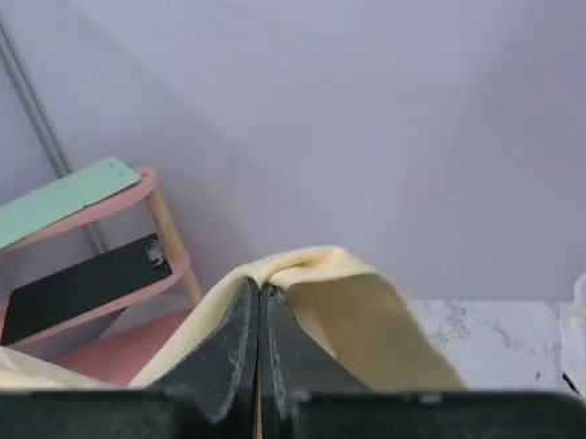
Prompt: camera to the surface at (x=390, y=37) distance pls
[mm]
Response: 767 millimeters or so.

Prompt: Could you check if the surface at (x=414, y=198) is closer to the camera than 360 millimeters?
Response: nope

Prompt: What's the z-distance of the surface at (x=239, y=234) from the camera? [mm]
Response: Roughly 1058 millimeters from the viewpoint.

Prompt: Let me know the depth of the surface at (x=475, y=341). [mm]
Response: I'd estimate 857 millimeters.

